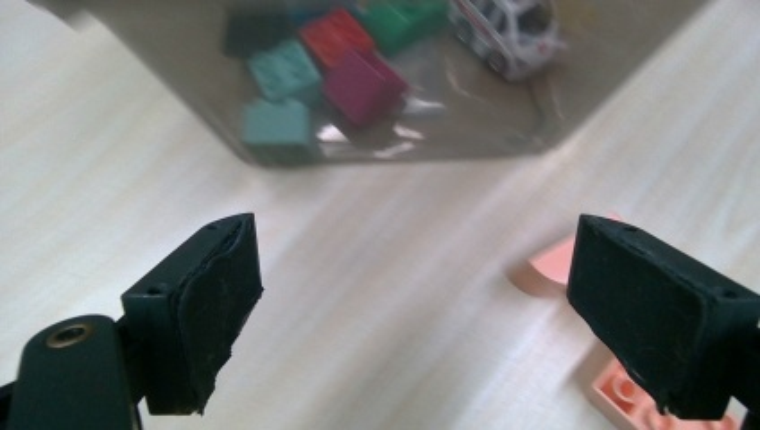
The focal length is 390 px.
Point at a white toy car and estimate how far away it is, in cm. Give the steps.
Position in the image: (508, 29)
Edge pixels: (461, 40), (558, 40)
Span in pixels = 558 - 461 = 97 px
Physical span: about 5.6 cm
Depth = focal length * physical span / span in pixels = 390 * 5.6 / 97 = 22.5 cm
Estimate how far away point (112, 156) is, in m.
0.23
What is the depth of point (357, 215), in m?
0.21
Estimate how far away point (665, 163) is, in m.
0.22
